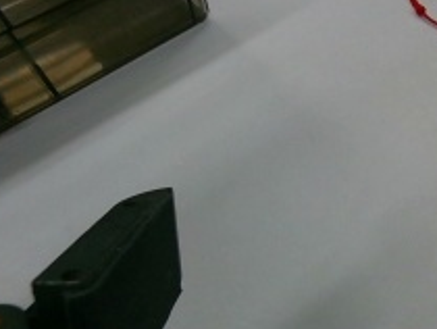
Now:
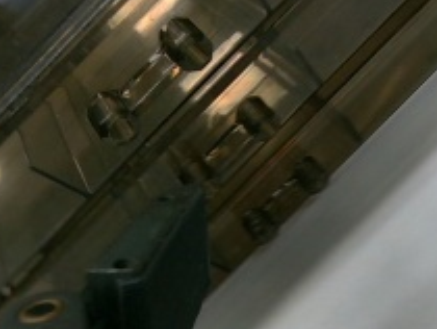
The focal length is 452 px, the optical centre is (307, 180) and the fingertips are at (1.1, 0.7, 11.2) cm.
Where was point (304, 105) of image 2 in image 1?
out of view
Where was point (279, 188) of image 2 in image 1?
out of view
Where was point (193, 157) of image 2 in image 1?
out of view
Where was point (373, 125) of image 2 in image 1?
[76, 86]
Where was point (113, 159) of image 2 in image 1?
out of view
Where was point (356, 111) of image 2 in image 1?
[55, 66]
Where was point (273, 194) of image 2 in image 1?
out of view
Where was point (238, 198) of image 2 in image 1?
out of view
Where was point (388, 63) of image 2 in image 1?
[88, 31]
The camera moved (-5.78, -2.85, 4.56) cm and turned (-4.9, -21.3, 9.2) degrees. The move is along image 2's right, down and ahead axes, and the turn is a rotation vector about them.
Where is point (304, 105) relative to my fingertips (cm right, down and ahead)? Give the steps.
Match in image 1: out of view, so can't triangulate
Estimated depth ≈ 15.0 cm
Right of the camera = (x − centre x) × depth ÷ focal length = (304 − 307) × 15.0 ÷ 452 = -0.1 cm
Down from the camera = (y − centre y) × depth ÷ focal length = (105 − 180) × 15.0 ÷ 452 = -2.5 cm
Offset = (right, down, depth) − fingertips = (-0.1, -2.5, 15.0) − (1.1, 0.7, 11.2) = (-1.2, -3.2, 3.8) cm
Between the fingers? no
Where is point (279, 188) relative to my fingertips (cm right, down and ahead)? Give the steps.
Match in image 1: out of view, so can't triangulate
Estimated depth ≈ 16.2 cm
Right of the camera = (x − centre x) × depth ÷ focal length = (279 − 307) × 16.2 ÷ 452 = -1.0 cm
Down from the camera = (y − centre y) × depth ÷ focal length = (188 − 180) × 16.2 ÷ 452 = 0.3 cm
Offset = (right, down, depth) − fingertips = (-1.0, 0.3, 16.2) − (1.1, 0.7, 11.2) = (-2.1, -0.4, 5.0) cm
Between the fingers? no
